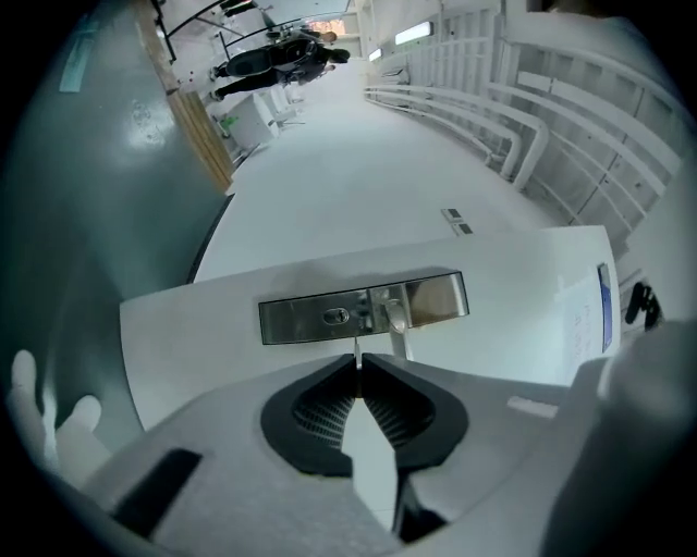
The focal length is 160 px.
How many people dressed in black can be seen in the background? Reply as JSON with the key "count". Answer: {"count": 1}
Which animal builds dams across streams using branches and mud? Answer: Beavers build dams across streams using branches and mud.
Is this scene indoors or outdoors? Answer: Indoors
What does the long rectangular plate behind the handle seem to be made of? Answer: Shiny metal
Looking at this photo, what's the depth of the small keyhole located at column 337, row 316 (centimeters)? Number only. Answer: 22.1
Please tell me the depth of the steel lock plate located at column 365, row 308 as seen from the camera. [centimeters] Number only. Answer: 21.9
